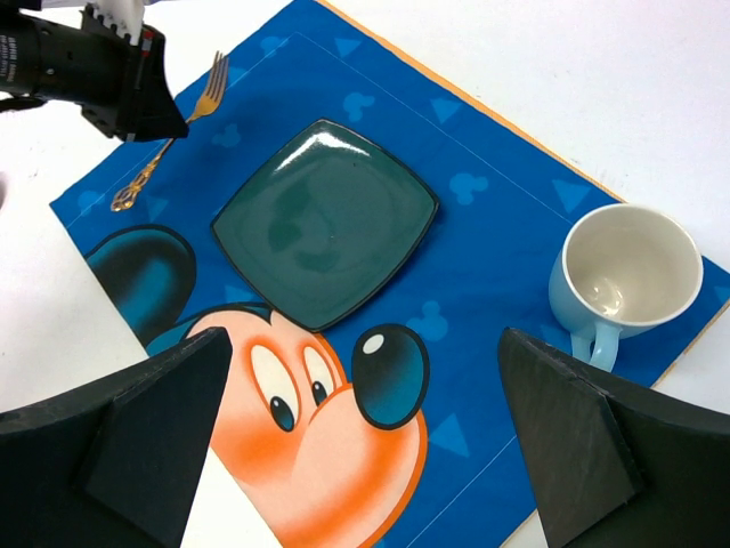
Find the distance between the placemat located at (472, 280) and the camera.
Options: 222 mm | 398 mm
398 mm
The dark green square plate located at (323, 225) width?
Options: 183 mm | 267 mm | 390 mm
183 mm
What is the true 3D distance from the ceramic mug located at (627, 271) to the dark green square plate located at (323, 225)?
Options: 134 mm | 263 mm | 513 mm
263 mm
